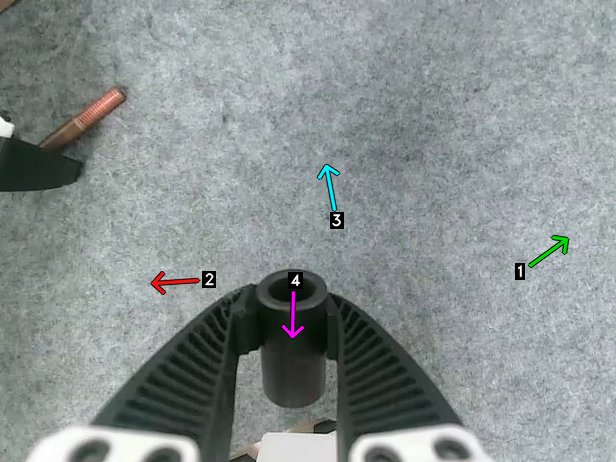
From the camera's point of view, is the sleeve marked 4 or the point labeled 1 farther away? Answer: point labeled 1
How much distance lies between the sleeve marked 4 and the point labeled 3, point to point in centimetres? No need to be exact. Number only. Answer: 15
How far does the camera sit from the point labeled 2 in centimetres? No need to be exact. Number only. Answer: 25
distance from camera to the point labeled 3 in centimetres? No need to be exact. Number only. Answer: 25
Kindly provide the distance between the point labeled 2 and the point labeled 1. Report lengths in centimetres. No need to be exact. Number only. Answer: 24
